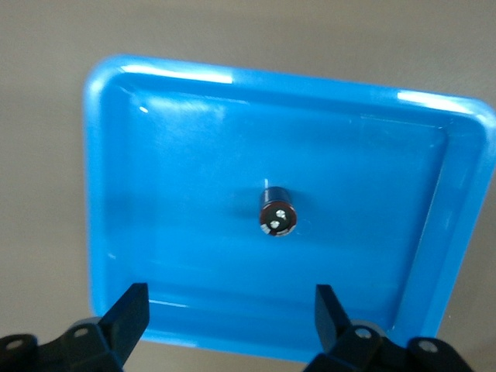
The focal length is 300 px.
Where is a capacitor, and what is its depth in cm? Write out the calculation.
Pixel: (277, 213)
Opposite edges: (260, 211), (295, 211)
Span in pixels = 295 - 260 = 35 px
True span ~ 2.7 cm
Depth = focal length * true span / span in pixels = 300 * 2.7 / 35 = 23.1 cm
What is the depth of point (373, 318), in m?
0.32
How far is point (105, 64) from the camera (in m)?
0.23
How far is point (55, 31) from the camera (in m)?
0.25
